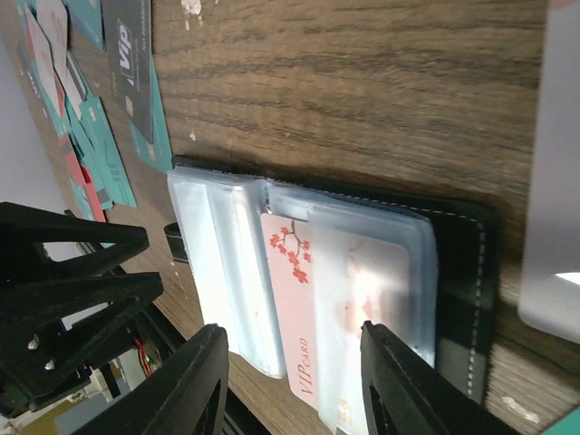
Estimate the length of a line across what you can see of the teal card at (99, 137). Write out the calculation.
Real size: about 8.5 cm
Endpoints: (87, 101), (123, 203)
Apparent size = sqrt((123 - 87)^2 + (203 - 101)^2) = 108 px
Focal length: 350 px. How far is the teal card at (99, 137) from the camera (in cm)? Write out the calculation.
Depth = focal length * real size / apparent size = 350 * 8.5 / 108 = 27.5 cm
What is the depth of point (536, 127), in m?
0.066
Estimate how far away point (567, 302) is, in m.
0.073
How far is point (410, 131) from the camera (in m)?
0.086
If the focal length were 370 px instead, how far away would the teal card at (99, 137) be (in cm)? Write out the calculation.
Depth = focal length * real size / apparent size = 370 * 8.5 / 108 = 29.1 cm
